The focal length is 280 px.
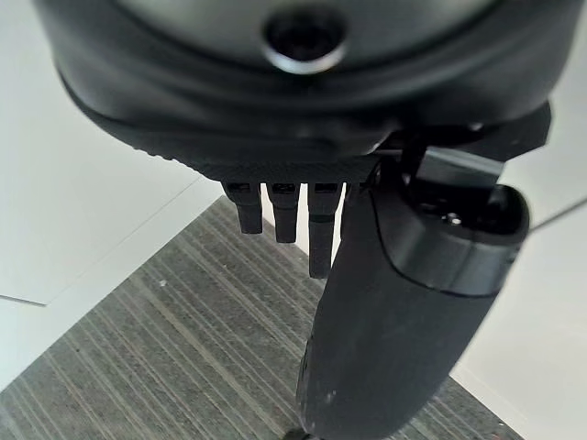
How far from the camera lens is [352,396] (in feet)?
0.243

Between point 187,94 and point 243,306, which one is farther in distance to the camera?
point 243,306

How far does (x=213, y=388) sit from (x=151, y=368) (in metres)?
0.116

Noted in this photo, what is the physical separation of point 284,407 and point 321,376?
0.458 m

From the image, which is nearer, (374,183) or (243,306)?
(374,183)

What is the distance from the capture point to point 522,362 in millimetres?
327

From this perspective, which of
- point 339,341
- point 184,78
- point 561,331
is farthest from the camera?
point 561,331

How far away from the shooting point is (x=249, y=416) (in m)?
0.454

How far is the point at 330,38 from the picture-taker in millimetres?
45

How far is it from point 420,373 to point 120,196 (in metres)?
0.514

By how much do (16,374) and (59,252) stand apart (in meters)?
0.272

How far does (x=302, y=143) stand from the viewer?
0.197 ft

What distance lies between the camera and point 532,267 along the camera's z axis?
207 millimetres

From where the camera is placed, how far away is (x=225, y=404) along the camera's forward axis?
46.2 centimetres

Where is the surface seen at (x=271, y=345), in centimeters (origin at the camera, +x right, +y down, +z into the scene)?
(-6.5, 20.7, 50.5)

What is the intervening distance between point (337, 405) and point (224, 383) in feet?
1.564

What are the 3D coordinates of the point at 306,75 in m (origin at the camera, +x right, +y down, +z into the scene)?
(0.000, -0.028, 0.049)

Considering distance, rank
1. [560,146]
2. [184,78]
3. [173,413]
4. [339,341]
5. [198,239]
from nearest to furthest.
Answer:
[184,78] → [339,341] → [560,146] → [173,413] → [198,239]

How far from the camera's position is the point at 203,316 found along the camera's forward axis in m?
0.528

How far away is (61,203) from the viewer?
381mm

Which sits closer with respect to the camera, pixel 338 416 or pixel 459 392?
pixel 338 416

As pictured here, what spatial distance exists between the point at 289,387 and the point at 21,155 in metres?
0.485

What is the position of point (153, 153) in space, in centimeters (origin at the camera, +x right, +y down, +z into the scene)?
(-3.6, -1.9, 6.6)
